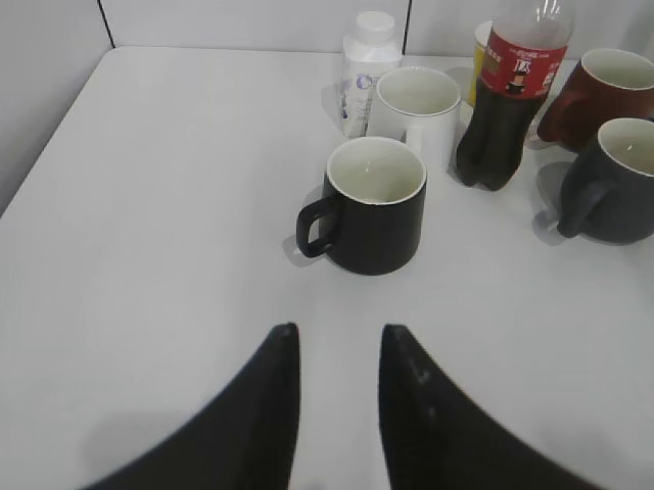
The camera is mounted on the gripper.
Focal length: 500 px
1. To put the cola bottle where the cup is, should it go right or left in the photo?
left
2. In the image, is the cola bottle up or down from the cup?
up
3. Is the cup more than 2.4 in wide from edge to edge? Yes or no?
yes
